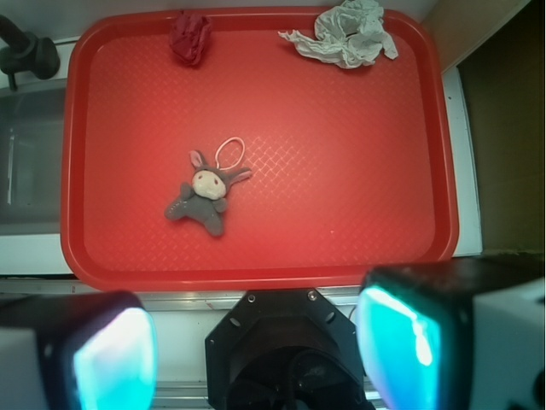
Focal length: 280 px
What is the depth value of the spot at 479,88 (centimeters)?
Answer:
28.6 centimeters or so.
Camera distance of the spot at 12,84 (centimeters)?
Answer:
The depth is 30.7 centimeters.
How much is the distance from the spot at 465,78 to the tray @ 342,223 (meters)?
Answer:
About 0.226 meters apart.
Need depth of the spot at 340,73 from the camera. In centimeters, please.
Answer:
Depth: 30.7 centimeters.
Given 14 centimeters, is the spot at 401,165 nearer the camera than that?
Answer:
nope
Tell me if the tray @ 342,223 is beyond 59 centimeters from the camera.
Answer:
nope
